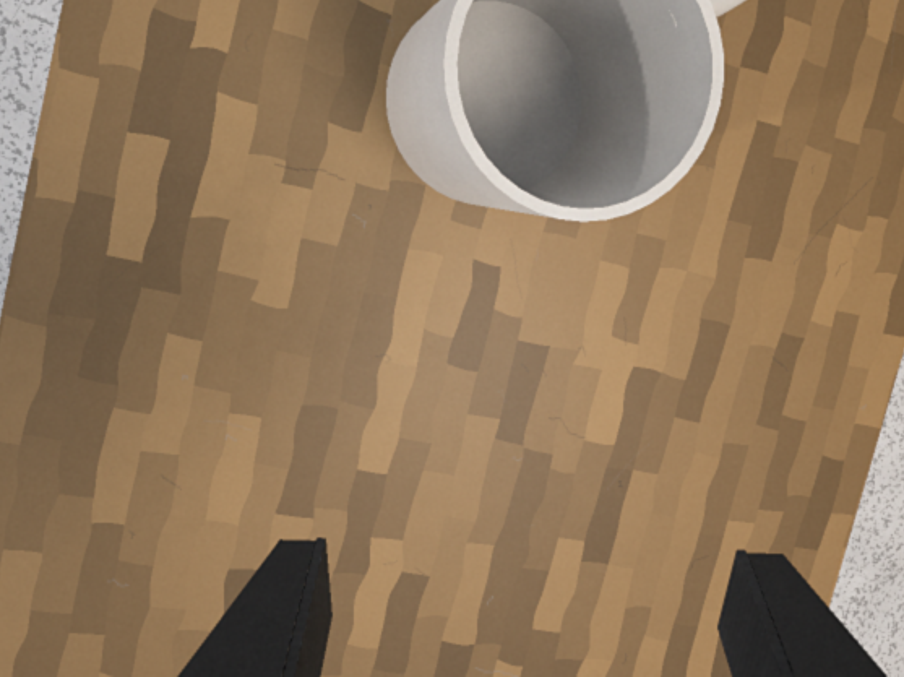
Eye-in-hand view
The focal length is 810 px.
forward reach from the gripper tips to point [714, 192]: 0.19 m
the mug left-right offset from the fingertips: 0.02 m to the right
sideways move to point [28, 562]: 0.15 m to the left
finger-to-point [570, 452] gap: 0.18 m
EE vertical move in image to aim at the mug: up
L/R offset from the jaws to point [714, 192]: 0.08 m to the right
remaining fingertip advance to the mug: 0.19 m
